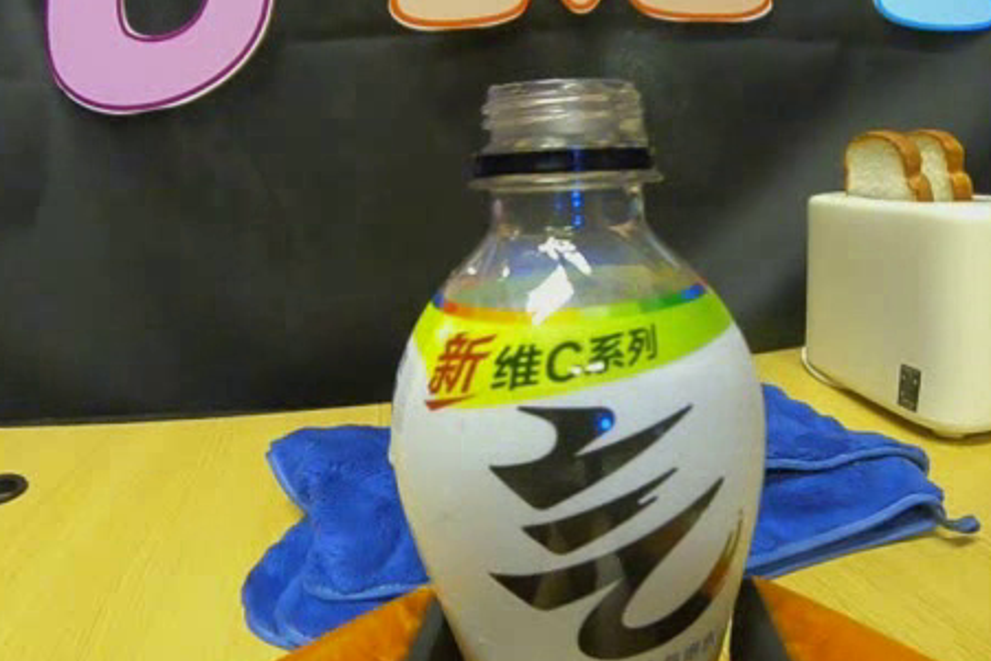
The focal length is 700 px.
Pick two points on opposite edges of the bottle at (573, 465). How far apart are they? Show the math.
Real span ≈ 5.5 cm
Endpoints: (394, 465), (761, 465)
Apparent span = 761 − 394 = 367 px
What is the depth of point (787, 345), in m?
0.661
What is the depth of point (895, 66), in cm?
65.3
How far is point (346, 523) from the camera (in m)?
0.266
